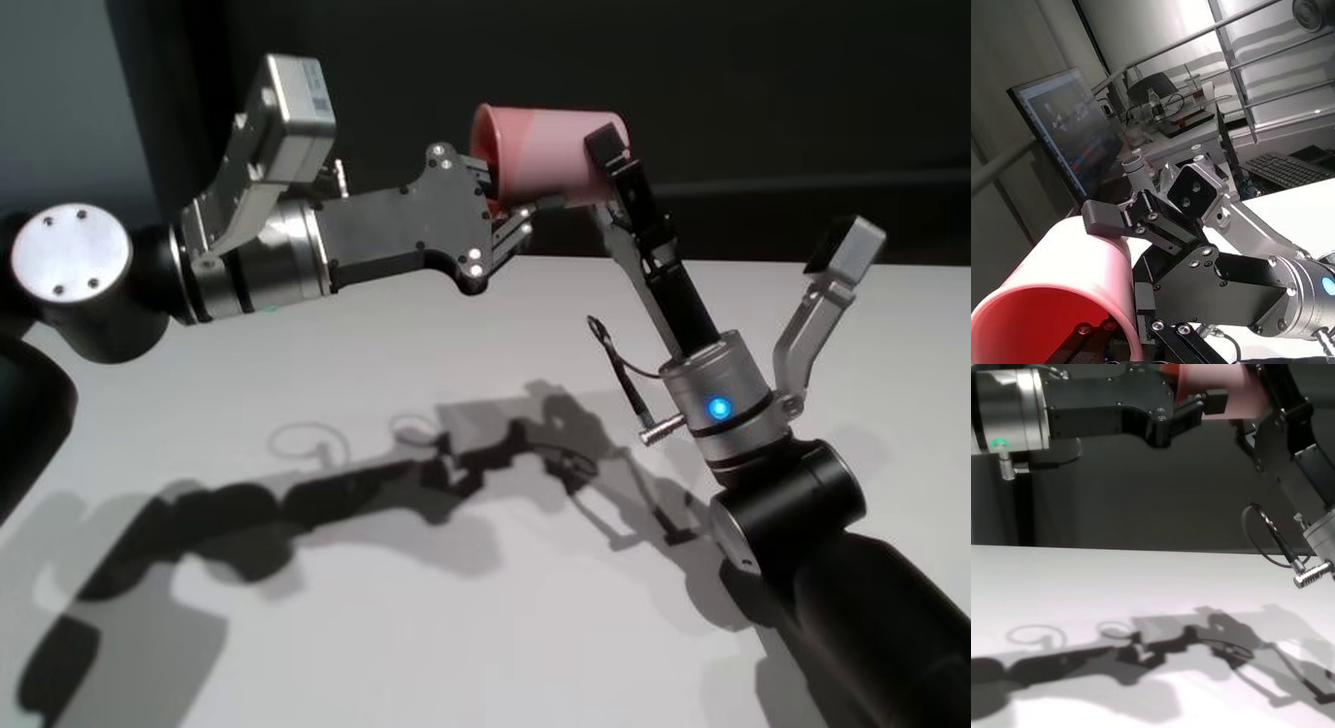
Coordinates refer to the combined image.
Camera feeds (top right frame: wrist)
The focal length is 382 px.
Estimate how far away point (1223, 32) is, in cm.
286.5
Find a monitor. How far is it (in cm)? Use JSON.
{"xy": [1070, 129], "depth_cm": 117.2}
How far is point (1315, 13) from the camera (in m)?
2.28
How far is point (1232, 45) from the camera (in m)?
2.89
